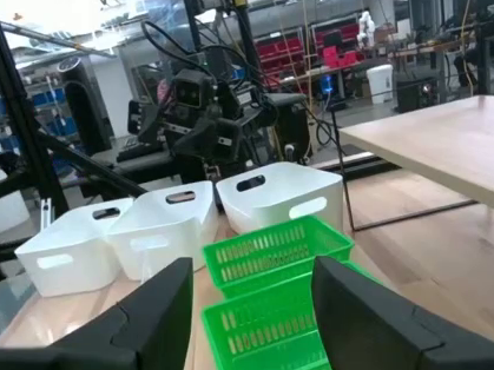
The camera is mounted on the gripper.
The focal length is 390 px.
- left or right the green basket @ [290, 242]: right
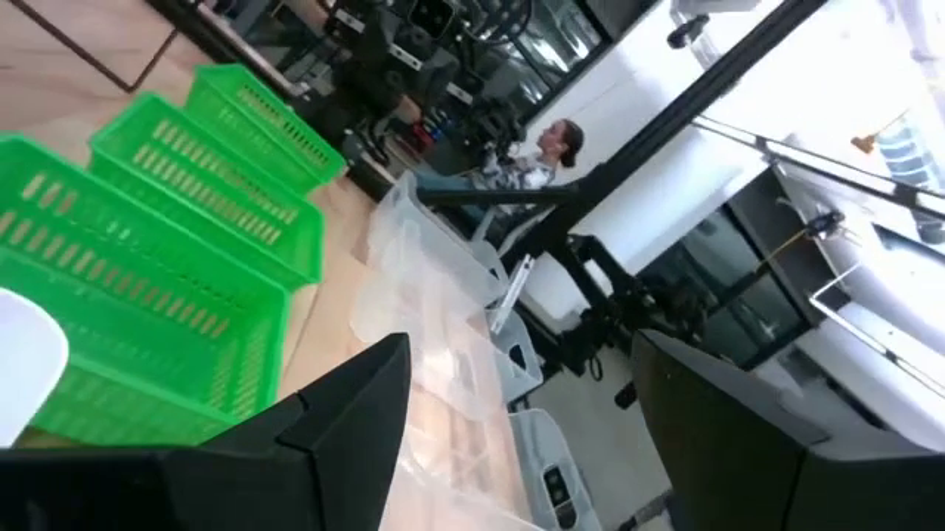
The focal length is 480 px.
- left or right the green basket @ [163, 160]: left
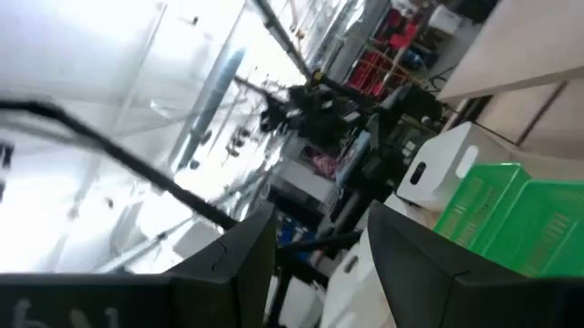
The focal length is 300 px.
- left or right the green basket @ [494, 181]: right
